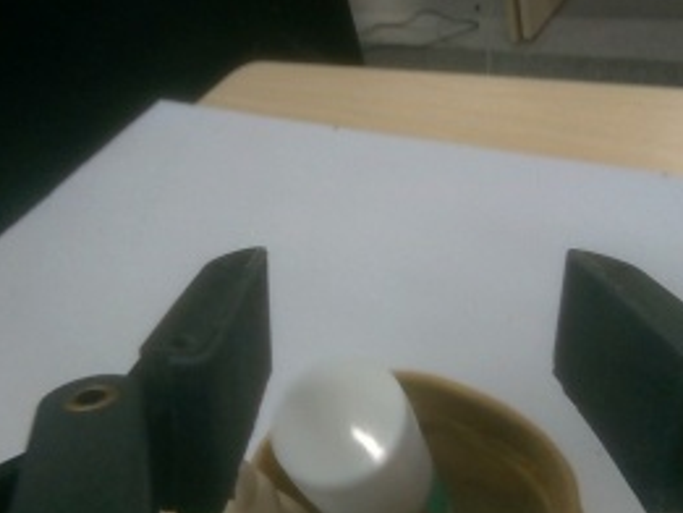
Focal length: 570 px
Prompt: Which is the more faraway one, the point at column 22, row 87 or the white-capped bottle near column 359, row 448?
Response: point at column 22, row 87

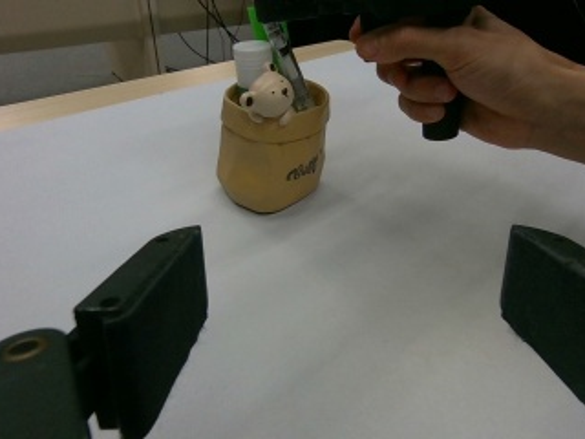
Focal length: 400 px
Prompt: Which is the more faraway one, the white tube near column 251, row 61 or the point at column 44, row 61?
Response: point at column 44, row 61

